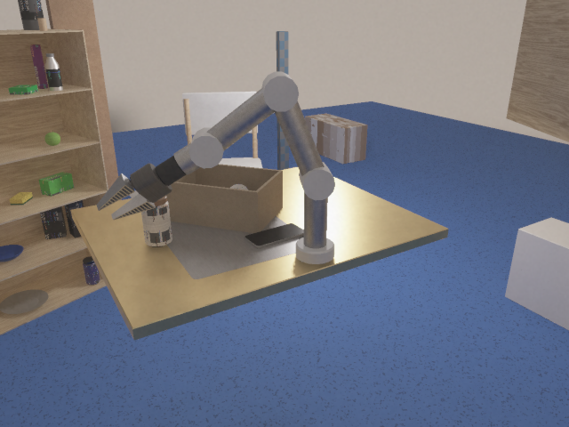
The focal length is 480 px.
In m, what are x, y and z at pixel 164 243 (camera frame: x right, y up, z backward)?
(-0.308, -0.076, -1.232)

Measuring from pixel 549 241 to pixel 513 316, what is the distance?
0.376 meters

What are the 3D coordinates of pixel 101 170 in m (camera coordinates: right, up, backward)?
(-0.865, 0.204, -2.277)

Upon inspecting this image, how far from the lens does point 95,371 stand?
72.85 inches

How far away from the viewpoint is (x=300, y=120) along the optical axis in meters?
1.032

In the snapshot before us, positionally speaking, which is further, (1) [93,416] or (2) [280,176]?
(1) [93,416]

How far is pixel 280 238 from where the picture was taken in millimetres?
1259

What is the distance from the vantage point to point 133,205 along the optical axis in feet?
3.627

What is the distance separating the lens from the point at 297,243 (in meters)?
1.174

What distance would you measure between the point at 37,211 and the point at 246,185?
111.4cm

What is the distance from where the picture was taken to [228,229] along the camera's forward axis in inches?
52.48

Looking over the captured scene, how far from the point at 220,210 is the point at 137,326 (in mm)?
465

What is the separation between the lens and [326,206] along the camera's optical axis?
44.16 inches

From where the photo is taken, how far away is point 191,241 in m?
1.266

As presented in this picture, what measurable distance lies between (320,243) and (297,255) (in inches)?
2.59

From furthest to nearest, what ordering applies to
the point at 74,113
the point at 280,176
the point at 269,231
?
the point at 74,113 > the point at 280,176 > the point at 269,231

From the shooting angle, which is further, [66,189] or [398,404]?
[66,189]
